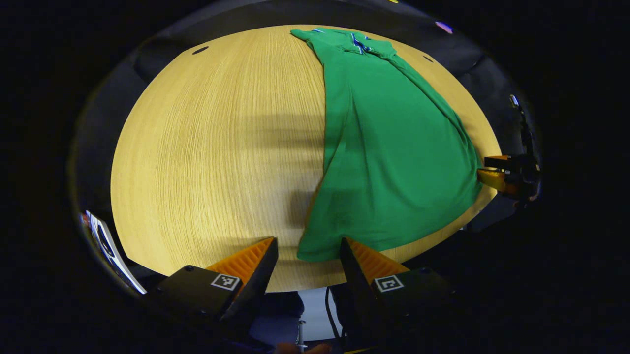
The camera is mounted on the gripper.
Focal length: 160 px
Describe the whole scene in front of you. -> A green garment is spread over the right part of a light wood-grain tabletop, while the left part of the table is bare. Two black and orange gripper jaws reach in from the bottom, and another black and orange device is at the right edge. The surroundings are dark.
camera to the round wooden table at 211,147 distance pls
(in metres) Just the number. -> 0.135
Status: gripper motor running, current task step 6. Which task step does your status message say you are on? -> The status message says I am on task step 6.
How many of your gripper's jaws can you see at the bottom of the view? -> There are two jaws at the bottom of the view.
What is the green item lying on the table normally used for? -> Wearing as clothing.
